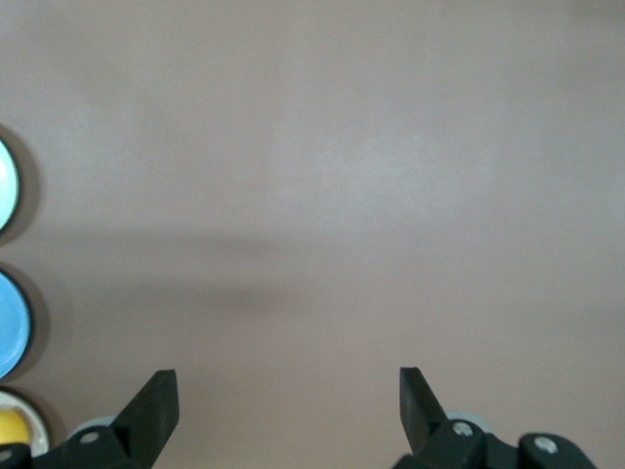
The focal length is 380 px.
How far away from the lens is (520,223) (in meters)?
0.572

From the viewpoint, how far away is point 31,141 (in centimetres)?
55.8

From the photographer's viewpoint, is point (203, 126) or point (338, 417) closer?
point (203, 126)

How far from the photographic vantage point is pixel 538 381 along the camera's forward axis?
59.6 centimetres

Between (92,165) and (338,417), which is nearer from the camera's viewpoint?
(92,165)

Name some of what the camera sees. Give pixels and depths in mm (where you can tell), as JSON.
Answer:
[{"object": "lemon", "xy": [15, 428]}, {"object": "beige plate", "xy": [34, 422], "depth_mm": 574}]

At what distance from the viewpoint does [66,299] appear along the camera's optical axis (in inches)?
22.87

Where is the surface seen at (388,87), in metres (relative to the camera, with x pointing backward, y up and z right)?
(-0.552, 0.218, 0.107)

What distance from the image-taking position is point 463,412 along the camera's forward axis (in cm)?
60.1

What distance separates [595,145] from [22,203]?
86.7 cm

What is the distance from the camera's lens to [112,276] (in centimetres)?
57.8

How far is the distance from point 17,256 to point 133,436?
61.2cm

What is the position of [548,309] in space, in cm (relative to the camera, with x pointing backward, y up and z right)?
(-58.5, -11.4, 36.4)

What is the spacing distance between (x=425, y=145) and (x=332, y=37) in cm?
20.7

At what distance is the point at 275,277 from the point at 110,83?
1.232ft

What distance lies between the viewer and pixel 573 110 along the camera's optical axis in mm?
557

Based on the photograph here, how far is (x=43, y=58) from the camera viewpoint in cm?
54.7
